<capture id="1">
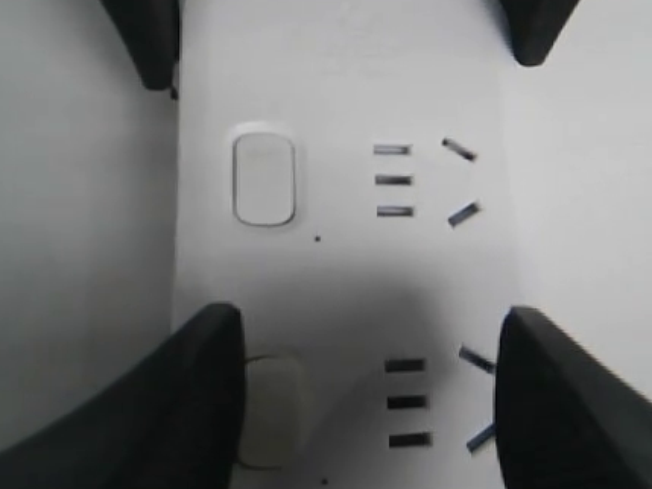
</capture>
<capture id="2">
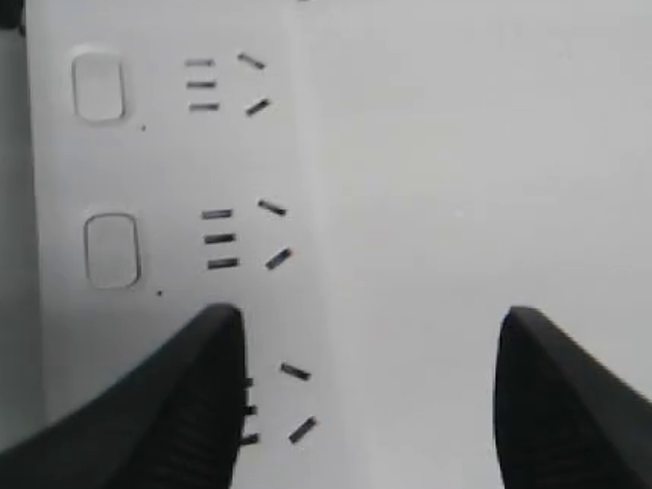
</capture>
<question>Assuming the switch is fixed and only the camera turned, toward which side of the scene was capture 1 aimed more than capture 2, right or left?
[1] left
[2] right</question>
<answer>1</answer>
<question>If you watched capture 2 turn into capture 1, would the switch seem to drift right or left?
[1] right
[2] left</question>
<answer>1</answer>
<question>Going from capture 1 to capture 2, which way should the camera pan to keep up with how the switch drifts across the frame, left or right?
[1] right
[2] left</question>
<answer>2</answer>
